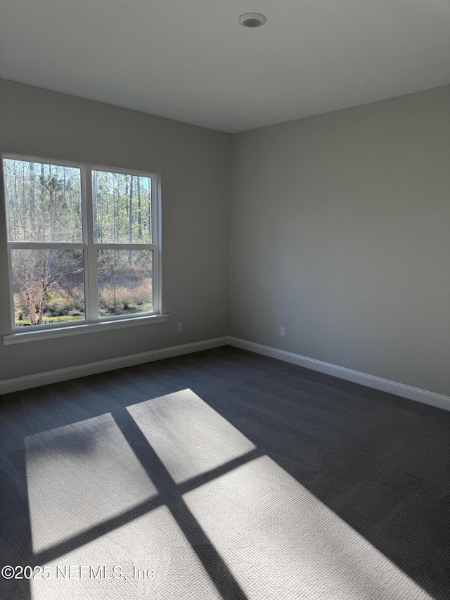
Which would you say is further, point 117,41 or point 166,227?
point 166,227

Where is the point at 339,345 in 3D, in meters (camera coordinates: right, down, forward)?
(1.21, 0.48, 4.31)

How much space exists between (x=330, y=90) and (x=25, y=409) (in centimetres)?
374

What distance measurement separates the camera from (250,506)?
2252 millimetres

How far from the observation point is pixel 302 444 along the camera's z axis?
2.92 meters

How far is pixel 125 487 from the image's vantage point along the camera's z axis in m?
2.40

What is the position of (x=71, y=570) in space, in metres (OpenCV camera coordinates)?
(-0.69, 1.20, 1.82)

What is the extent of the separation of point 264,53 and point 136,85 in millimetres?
1216

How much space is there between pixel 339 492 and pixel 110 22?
3.11m

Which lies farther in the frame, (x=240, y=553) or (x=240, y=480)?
(x=240, y=480)

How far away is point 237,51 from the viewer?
281 cm

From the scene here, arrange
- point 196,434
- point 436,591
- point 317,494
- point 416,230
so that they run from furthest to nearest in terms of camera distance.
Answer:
point 416,230
point 196,434
point 317,494
point 436,591

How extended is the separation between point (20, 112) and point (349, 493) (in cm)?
389

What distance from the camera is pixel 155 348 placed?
4.82m

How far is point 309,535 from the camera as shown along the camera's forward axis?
203 centimetres

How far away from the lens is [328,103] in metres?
3.89

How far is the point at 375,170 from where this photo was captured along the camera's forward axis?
387cm

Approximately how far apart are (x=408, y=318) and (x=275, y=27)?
103 inches

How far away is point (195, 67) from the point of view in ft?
10.1

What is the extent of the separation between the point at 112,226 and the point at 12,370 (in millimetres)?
1707

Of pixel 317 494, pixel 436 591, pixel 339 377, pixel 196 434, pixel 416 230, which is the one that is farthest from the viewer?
pixel 339 377

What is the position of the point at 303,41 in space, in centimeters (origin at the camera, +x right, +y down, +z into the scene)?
(51, -167, 265)
